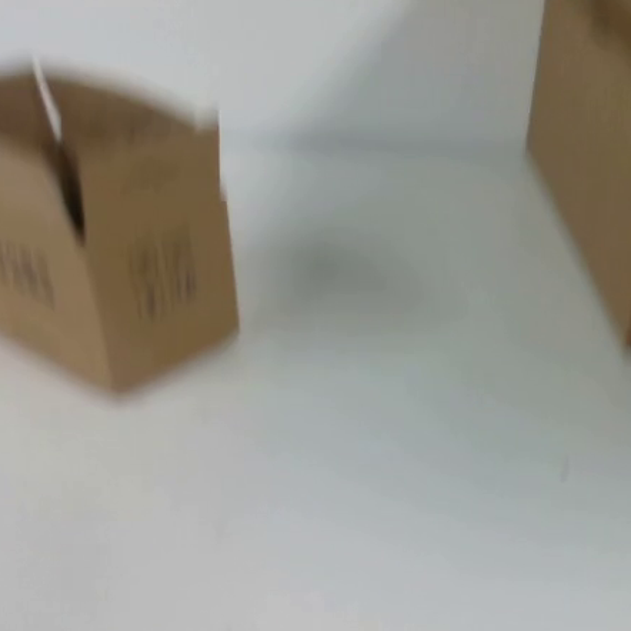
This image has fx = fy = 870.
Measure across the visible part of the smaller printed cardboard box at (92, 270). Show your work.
Actual size: about 16.0 cm
Endpoints: (92, 82), (92, 383)
Size in pixels = 383 - 82 = 301 px
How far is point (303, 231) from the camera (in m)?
0.613
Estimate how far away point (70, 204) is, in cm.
37.4
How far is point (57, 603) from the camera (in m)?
0.318
